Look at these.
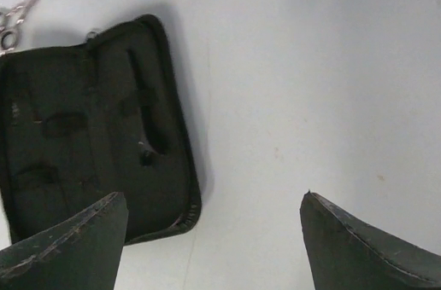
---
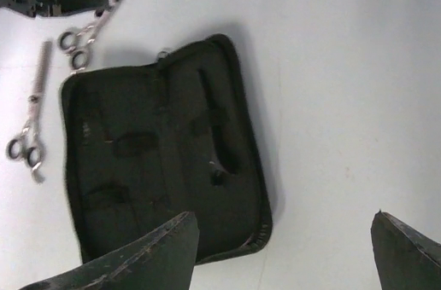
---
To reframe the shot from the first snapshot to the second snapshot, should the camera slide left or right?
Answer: Left
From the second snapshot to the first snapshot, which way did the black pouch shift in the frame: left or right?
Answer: Left
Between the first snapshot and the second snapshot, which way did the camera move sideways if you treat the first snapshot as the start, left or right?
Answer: Left
